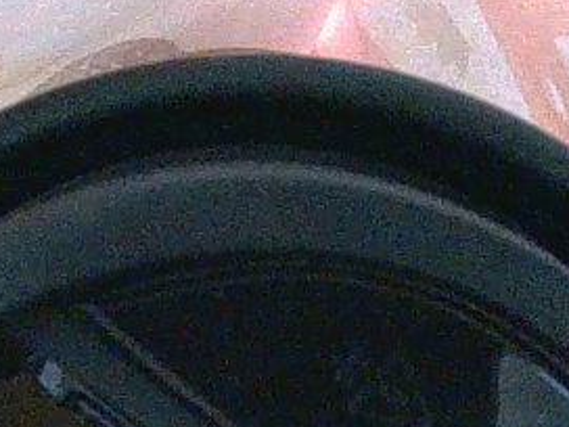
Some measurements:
In terms of depth, which comes first from the camera: the spot at pixel [333, 237] or the spot at pixel [532, 9]? Tell me briefly. The spot at pixel [333, 237] is closer to the camera.
Report the point-to-point distance between the spot at pixel [559, 63] and the spot at pixel [21, 84]. I need it in cm. Tell me briefly. 12.1 centimeters
What is the direct line distance between the spot at pixel [528, 65] and the spot at pixel [360, 11] in cm? Tell me briefly. The distance is about 4.0 centimeters.
does the camera sit more than 8 centimeters from the spot at pixel [528, 65]
True or false? true
closer one? the spot at pixel [559, 63] / the spot at pixel [116, 193]
Tell me briefly. It's the spot at pixel [116, 193].
Depth to the spot at pixel [360, 11], please. I need it in cm. Tell me briefly. Around 18.6 centimeters.
Would you say the spot at pixel [21, 84] sits under 11 centimeters away from the camera? True or false? false
